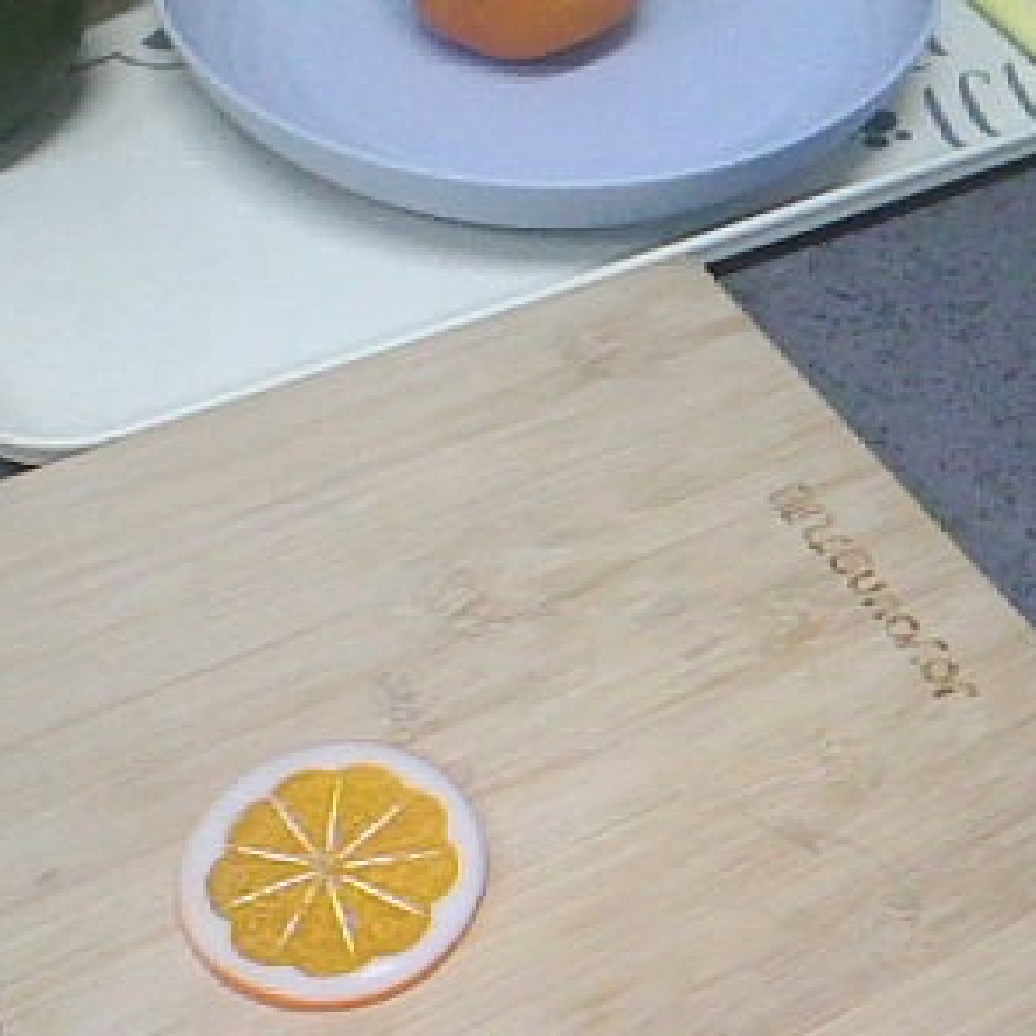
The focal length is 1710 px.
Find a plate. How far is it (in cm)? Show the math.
Location: (694, 113)
Edges: (229, 113), (869, 113)
Size in pixels = 869 - 229 = 640 px
True size ≈ 17.2 cm
Depth = focal length · true size / size in pixels = 1710 · 17.2 / 640 = 46.0 cm
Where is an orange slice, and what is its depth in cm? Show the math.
Location: (334, 866)
Edges: (180, 875), (484, 875)
Size in pixels = 484 - 180 = 304 px
True size ≈ 5.7 cm
Depth = focal length · true size / size in pixels = 1710 · 5.7 / 304 = 32.1 cm
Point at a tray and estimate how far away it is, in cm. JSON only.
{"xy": [148, 271], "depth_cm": 45.0}
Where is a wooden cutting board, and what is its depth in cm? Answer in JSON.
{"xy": [848, 911], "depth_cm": 32.7}
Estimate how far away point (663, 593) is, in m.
0.37
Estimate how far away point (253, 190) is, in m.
0.47
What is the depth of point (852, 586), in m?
0.37
